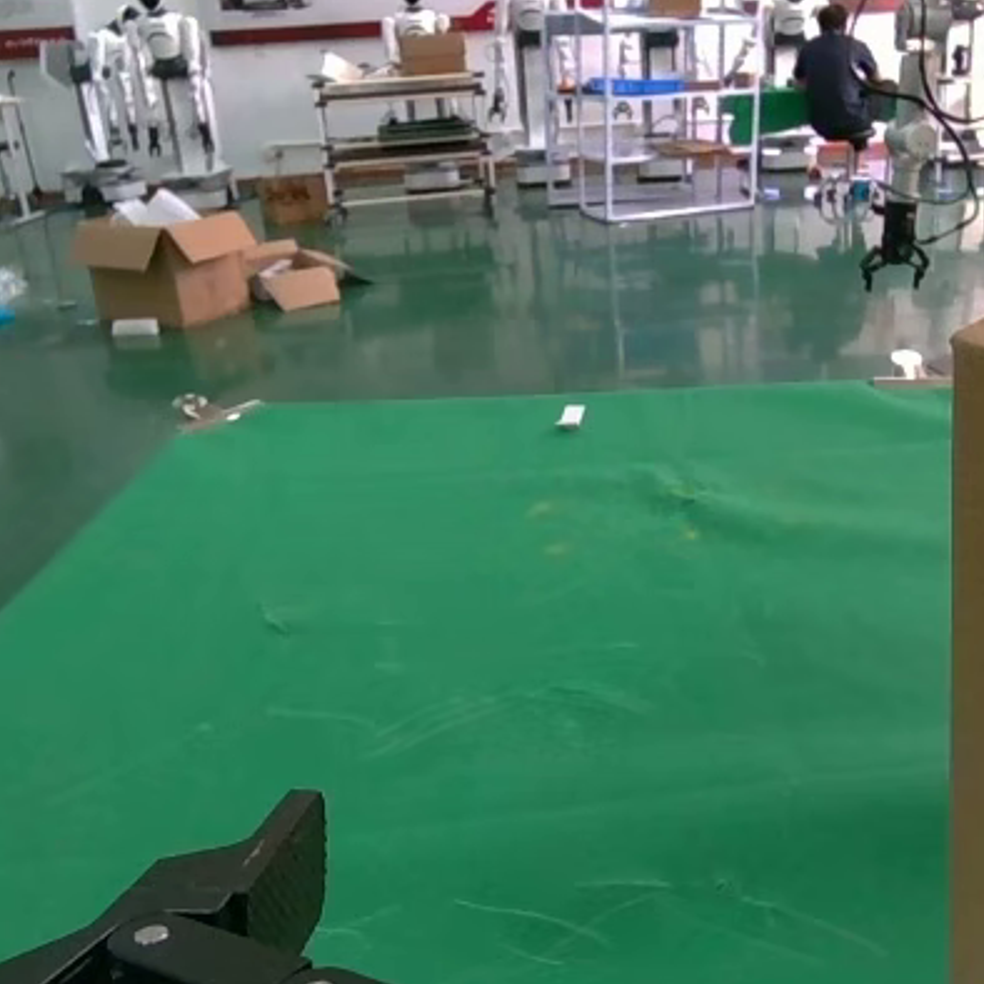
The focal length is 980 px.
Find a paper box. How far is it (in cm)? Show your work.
Pixel: (428, 51)
Edges: (400, 54), (465, 54)
Apparent size = 465 - 400 = 65 px
True size ≈ 35.7 cm
Depth = focal length × true size / apparent size = 980 × 35.7 / 65 = 538.2 cm
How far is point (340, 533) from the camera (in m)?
0.740
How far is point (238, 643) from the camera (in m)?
0.609
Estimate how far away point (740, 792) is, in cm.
46.3
